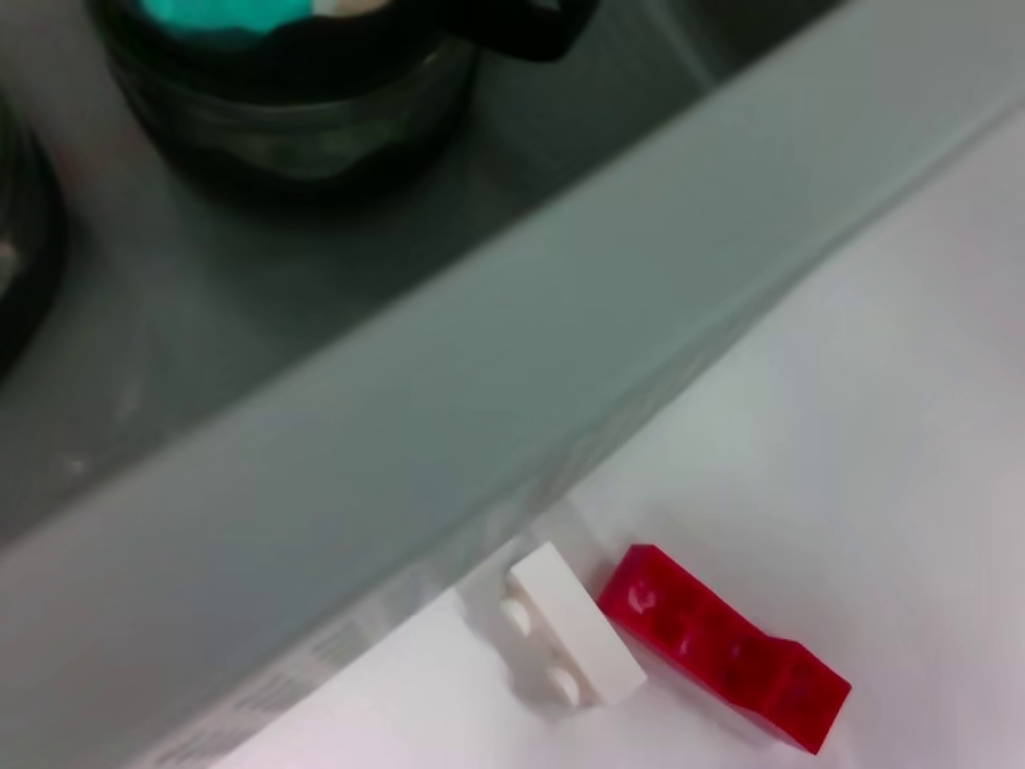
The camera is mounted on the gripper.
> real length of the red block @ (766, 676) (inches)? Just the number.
1.9
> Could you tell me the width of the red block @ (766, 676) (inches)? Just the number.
0.6
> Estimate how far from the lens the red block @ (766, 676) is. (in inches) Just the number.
7.3
